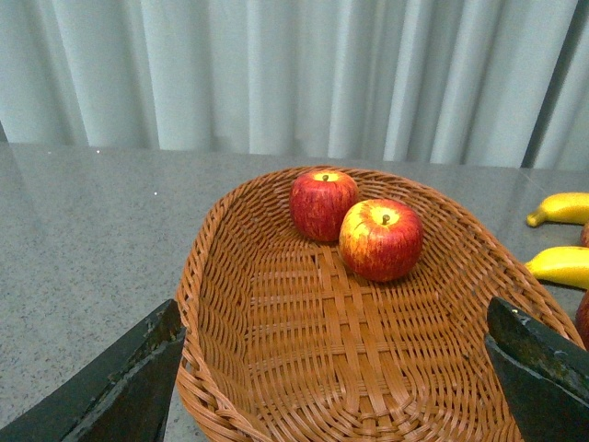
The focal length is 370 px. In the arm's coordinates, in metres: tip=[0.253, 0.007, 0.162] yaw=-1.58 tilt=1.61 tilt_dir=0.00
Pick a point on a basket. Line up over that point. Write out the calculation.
Basket: pixel (304, 350)
Where the gripper would land: below the image
Gap right in the image ~ 0.002 m
Gap up in the image ~ 0.111 m
Image right, in the arm's axes = (cos(yaw), sin(yaw)) = (cos(-1.58), sin(-1.58)) = (-0.009, -1.000)
Image up, in the arm's axes = (-sin(yaw), cos(yaw)) = (1.000, -0.009)
Move = gap right * image right + gap up * image up = 0.002 * (-0.009, -1.000) + 0.111 * (1.000, -0.009) = (0.111, -0.003) m
New position = tip + move = (0.253, 0.007) + (0.111, -0.003) = (0.364, 0.004) m
Distance to move = sqrt(0.111**2 + (-0.003)**2) = 0.111 m
Lined up already (within 0.02 m)? 0.111 >= 0.02, so no
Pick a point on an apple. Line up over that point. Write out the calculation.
Apple: pixel (381, 235)
Where the gripper would land: below the image
Gap right in the image ~ 0.062 m
Gap up in the image ~ 0.176 m
Image right, in the arm's axes = (cos(yaw), sin(yaw)) = (cos(-1.58), sin(-1.58)) = (-0.009, -1.000)
Image up, in the arm's axes = (-sin(yaw), cos(yaw)) = (1.000, -0.009)
Move = gap right * image right + gap up * image up = 0.062 * (-0.009, -1.000) + 0.176 * (1.000, -0.009) = (0.175, -0.064) m
New position = tip + move = (0.253, 0.007) + (0.175, -0.064) = (0.428, -0.057) m
Distance to move = sqrt(0.175**2 + (-0.064)**2) = 0.186 m
Lined up already (within 0.02 m)? 0.186 >= 0.02, so no
